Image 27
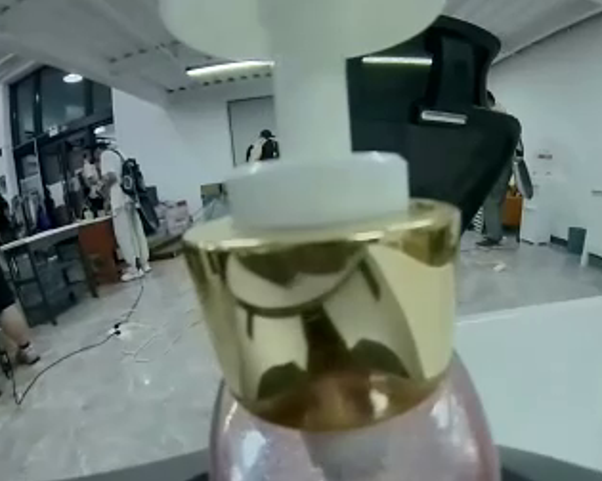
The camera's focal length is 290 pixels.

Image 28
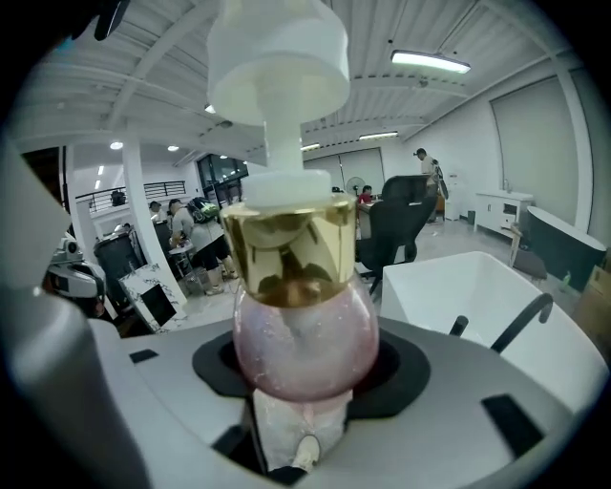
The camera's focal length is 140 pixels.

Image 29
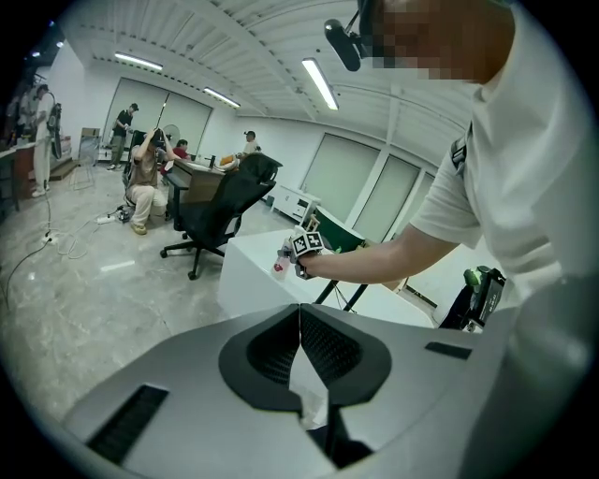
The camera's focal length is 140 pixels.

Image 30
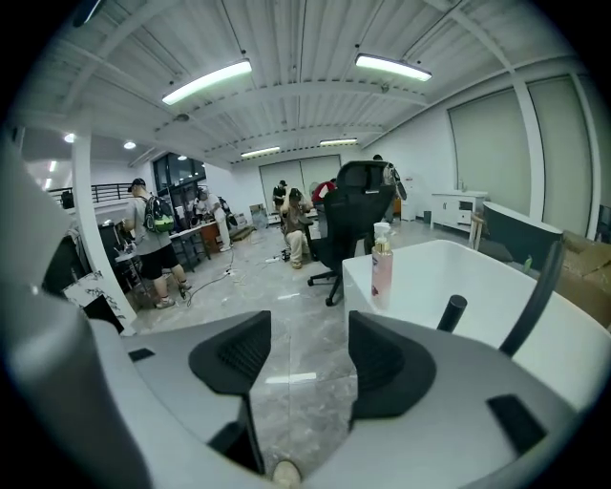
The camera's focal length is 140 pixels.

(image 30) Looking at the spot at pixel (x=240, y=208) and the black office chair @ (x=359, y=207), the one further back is the spot at pixel (x=240, y=208).
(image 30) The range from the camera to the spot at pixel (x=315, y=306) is 1.23 m.
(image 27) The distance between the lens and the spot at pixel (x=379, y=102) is 0.46 m.
